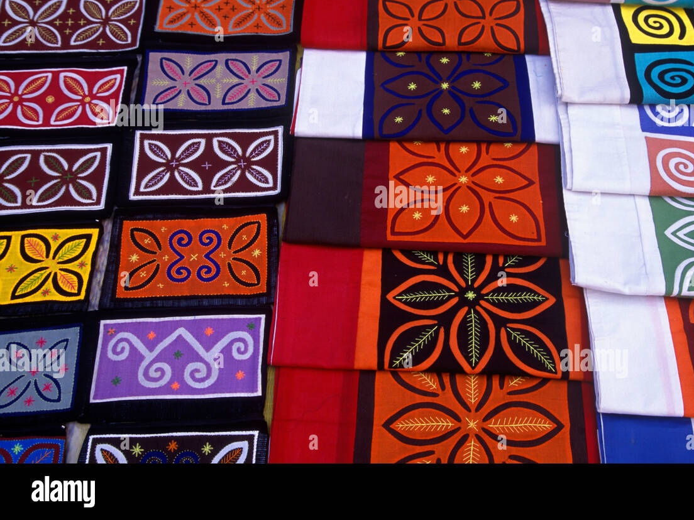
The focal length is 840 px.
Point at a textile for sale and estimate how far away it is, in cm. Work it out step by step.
Position in the image: (429, 417)
Endpoints: (272, 417), (593, 422)
Size in the image = √((593 − 272)² + (422 − 417)²) = 321 px
Actual size ≈ 42.8 cm
Distance from the camera = focal length × actual size / size in the image = 840 × 42.8 / 321 = 112.0 cm
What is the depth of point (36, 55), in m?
1.393
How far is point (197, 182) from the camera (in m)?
1.273
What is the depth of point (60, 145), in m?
1.312
